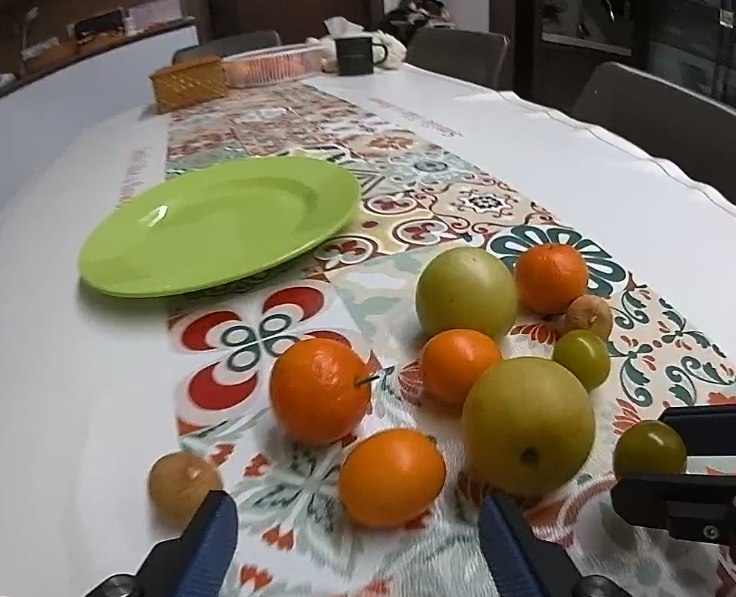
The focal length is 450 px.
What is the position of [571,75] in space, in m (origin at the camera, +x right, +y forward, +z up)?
(1.021, 1.961, 1.190)

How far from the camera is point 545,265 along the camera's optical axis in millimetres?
220

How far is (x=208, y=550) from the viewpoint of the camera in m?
0.081

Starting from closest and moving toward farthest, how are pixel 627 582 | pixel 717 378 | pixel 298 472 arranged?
pixel 627 582 < pixel 298 472 < pixel 717 378

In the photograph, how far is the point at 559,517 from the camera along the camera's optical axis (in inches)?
5.57

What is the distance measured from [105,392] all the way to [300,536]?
136 mm

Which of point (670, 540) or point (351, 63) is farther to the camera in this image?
point (351, 63)

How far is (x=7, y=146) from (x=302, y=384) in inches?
78.32

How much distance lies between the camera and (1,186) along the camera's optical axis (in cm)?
126.5

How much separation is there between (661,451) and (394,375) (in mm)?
121

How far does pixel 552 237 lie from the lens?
1.005 ft

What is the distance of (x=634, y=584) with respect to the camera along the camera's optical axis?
0.116 metres

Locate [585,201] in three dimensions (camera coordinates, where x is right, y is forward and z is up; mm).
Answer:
(190, 363, 93)

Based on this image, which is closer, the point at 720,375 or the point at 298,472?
the point at 298,472

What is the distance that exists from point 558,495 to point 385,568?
7.1cm

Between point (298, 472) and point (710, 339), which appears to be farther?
point (710, 339)

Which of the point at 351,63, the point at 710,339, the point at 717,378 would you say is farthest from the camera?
the point at 351,63

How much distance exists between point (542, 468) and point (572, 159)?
1.408 feet

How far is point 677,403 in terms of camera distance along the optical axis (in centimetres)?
18.1

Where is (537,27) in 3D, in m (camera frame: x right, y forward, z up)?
(0.771, 1.734, 1.299)

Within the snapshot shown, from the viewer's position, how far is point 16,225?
45.6 centimetres

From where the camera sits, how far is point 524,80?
1.900m

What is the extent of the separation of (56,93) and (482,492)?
2.147 m
